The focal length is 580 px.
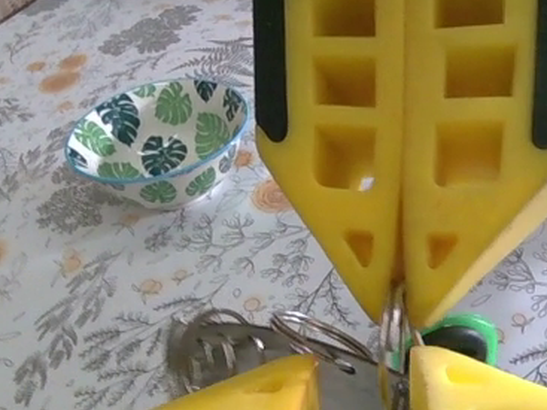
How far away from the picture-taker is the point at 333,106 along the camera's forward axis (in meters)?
0.093

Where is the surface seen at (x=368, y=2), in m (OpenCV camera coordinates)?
(0.016, -0.034, 0.094)

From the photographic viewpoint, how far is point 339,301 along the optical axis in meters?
0.335

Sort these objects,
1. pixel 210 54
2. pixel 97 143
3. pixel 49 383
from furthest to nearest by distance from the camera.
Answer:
pixel 210 54
pixel 97 143
pixel 49 383

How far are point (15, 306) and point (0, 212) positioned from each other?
103 millimetres

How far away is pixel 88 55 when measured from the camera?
0.636 metres

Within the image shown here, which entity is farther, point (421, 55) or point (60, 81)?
point (60, 81)

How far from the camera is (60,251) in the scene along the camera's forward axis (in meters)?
0.410

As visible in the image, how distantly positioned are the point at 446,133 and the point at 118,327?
0.982 feet

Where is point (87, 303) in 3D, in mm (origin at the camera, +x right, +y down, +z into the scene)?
(-110, 58, 370)

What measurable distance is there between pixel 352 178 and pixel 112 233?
33.3 cm

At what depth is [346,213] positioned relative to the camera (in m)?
0.094

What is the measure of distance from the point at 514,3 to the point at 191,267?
0.316 metres

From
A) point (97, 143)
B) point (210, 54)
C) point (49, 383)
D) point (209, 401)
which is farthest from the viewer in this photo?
point (210, 54)

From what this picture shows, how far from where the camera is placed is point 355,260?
9.4 cm

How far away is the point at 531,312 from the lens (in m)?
0.303

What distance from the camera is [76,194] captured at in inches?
17.90

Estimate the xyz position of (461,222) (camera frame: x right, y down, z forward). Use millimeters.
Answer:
(29, 3, 87)

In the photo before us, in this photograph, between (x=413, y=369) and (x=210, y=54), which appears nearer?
(x=413, y=369)

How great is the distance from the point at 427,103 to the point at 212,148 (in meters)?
0.367

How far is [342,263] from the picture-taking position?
0.313ft

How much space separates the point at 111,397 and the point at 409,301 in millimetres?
262

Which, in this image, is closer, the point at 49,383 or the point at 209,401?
the point at 209,401
